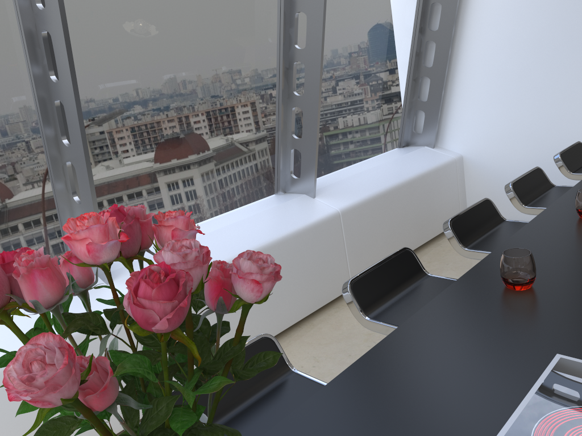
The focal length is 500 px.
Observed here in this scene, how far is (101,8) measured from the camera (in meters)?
2.37

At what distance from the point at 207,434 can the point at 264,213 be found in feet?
9.12

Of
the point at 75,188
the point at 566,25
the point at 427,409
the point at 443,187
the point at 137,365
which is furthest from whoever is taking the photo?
the point at 443,187

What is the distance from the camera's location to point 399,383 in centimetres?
113

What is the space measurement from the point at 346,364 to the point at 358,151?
6.69 feet

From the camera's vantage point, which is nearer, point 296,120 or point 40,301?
point 40,301

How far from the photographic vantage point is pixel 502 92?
158 inches

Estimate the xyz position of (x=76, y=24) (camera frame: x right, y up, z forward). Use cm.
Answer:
(-99, 89, 231)

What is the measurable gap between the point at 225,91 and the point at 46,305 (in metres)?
2.69

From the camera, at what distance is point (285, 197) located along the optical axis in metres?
3.60

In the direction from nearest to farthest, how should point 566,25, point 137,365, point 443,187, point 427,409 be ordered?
point 137,365 < point 427,409 < point 566,25 < point 443,187

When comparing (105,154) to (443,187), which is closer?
(105,154)

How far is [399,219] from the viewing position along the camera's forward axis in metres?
3.87

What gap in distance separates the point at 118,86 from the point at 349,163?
2171 mm

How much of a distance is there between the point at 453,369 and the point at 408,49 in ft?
11.9

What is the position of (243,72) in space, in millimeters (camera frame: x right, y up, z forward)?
(-292, 892, 3097)

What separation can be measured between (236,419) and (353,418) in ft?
1.24

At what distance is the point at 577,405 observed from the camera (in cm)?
97

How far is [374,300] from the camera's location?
1.74 meters

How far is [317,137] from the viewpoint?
333 centimetres

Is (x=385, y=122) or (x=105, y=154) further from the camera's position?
(x=385, y=122)

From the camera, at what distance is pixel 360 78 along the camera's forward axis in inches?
155

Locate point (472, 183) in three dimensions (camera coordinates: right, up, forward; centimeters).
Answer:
(161, 30, 446)
